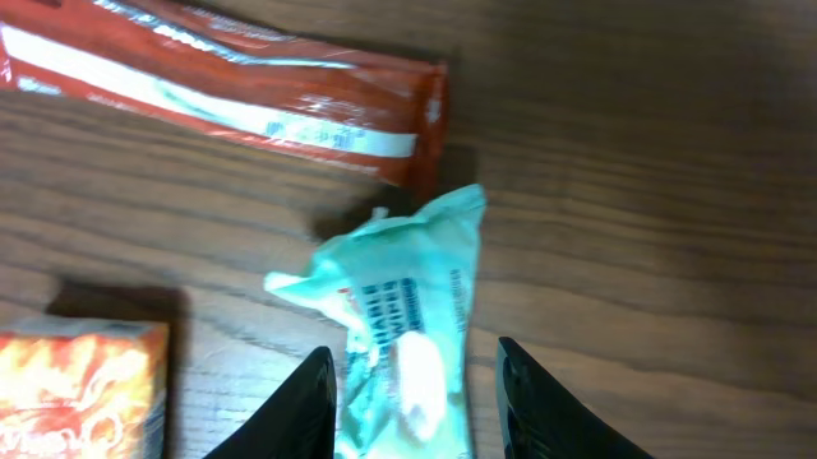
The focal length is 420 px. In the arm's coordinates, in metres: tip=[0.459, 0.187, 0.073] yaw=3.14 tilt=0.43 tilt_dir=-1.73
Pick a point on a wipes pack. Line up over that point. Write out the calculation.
Wipes pack: pixel (387, 279)
Where the gripper would land: (396, 337)
Offset right in the image ≈ -0.003 m
Offset up in the image ≈ 0.018 m
Image right, in the arm's axes = (cos(yaw), sin(yaw)) = (cos(3.14), sin(3.14)) = (-1.000, 0.002)
Image up, in the arm's axes = (-sin(yaw), cos(yaw)) = (-0.002, -1.000)
Move = offset right × image right + offset up × image up = -0.003 × (-1.000, 0.002) + 0.018 × (-0.002, -1.000) = (0.003, -0.018) m
Goal = tip + move = (0.459, 0.187) + (0.003, -0.018) = (0.462, 0.169) m
Distance to move = √(0.003² + (-0.018)²) = 0.018 m
Lined up before moving (within 0.02 m)? 0.018 < 0.02, so yes
